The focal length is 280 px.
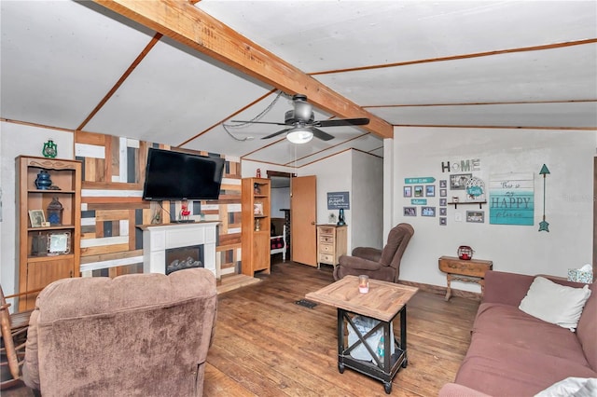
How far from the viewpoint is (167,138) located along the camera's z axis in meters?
4.02

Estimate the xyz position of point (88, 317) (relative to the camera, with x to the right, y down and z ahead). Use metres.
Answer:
(-0.96, 0.54, 1.26)

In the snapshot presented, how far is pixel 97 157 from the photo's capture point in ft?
11.8

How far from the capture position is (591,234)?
3.33 meters

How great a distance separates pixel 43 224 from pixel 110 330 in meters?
2.49

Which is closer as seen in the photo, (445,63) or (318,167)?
(445,63)

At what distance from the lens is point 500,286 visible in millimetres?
2637

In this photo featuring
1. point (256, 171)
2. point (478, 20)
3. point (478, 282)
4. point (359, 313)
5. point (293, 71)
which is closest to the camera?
point (478, 20)

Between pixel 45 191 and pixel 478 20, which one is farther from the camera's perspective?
pixel 45 191

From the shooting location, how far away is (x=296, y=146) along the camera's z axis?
548cm

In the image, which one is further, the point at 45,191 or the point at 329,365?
the point at 45,191

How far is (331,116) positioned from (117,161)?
3.01 meters

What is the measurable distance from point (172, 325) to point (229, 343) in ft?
4.98

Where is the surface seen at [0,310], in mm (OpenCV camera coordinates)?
(-2164, 816, 2020)

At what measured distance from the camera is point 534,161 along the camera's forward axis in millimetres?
3623

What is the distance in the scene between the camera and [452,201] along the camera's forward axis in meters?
4.16

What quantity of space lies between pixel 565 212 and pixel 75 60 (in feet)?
17.6

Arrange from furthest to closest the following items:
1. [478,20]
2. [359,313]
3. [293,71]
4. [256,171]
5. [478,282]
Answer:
1. [256,171]
2. [478,282]
3. [293,71]
4. [359,313]
5. [478,20]

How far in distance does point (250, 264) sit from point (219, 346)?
8.02ft

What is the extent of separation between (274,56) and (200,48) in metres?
0.72

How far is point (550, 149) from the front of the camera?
139 inches

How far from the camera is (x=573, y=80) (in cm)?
212

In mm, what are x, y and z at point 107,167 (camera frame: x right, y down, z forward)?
(-2530, -414, 3688)
